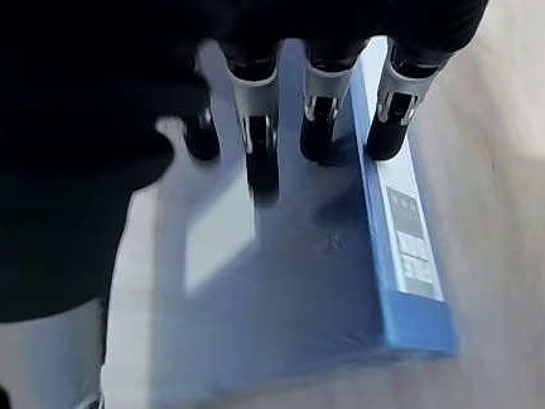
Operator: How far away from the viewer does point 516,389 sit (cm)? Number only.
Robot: 15.7
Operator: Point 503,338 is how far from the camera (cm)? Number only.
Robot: 16.6
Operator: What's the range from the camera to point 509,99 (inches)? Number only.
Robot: 7.7
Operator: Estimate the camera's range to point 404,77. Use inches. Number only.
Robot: 5.2
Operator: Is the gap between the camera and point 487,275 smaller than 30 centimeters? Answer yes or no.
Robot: yes
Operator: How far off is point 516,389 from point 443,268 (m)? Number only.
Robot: 0.057
